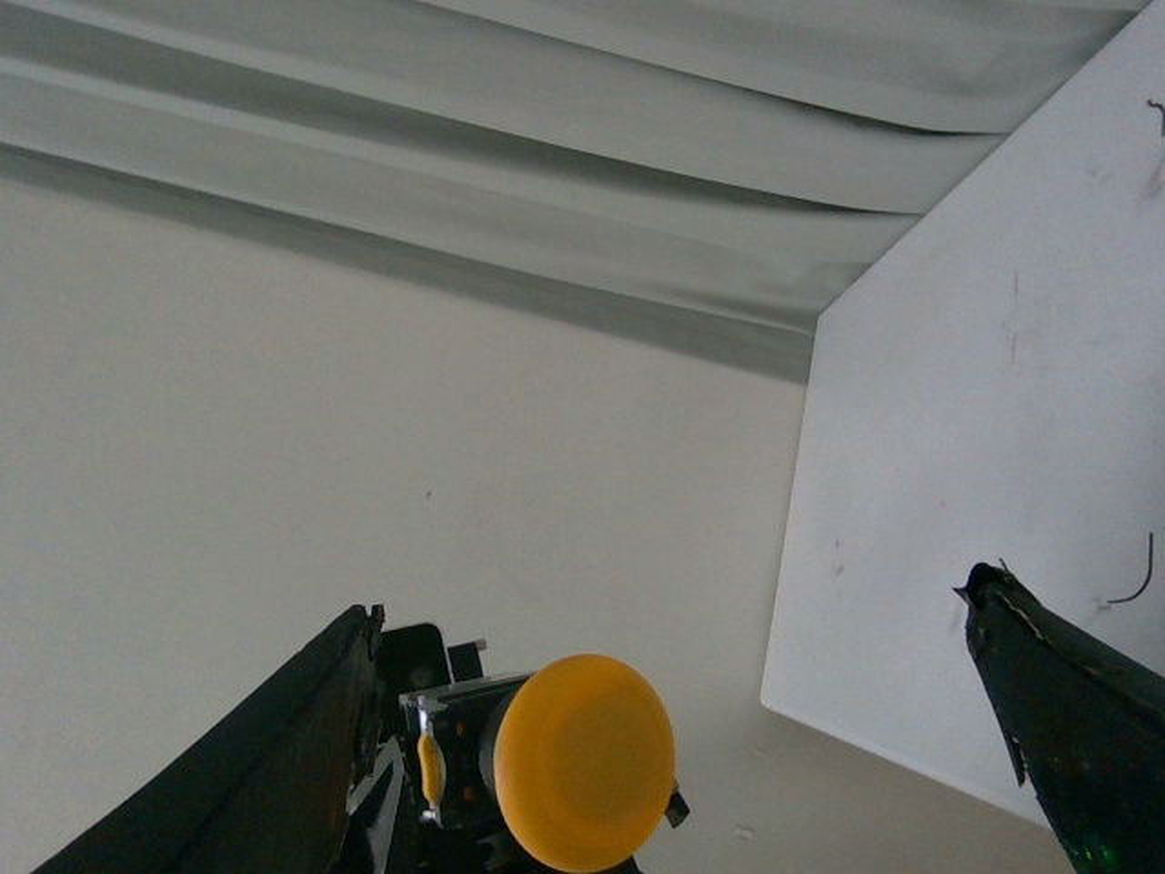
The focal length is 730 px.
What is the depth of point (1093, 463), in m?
0.404
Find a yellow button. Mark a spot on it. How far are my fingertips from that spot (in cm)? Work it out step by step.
Where the fingertips would meet: pixel (640, 608), depth ~ 10.0 cm
Yellow button: pixel (585, 754), depth ~ 12.6 cm
Ahead = object depth - fingertip depth = 12.6 - 10.0 = 2.6 cm
Right of the fingertips ~ -0.8 cm
Down from the fingertips ~ 3.1 cm
Total distance = sqrt(ahead**2 + right**2 + down**2) = sqrt(2.6**2 + (-0.8)**2 + 3.1**2) = 4.1 cm
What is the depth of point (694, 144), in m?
0.593
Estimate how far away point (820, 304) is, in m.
0.864
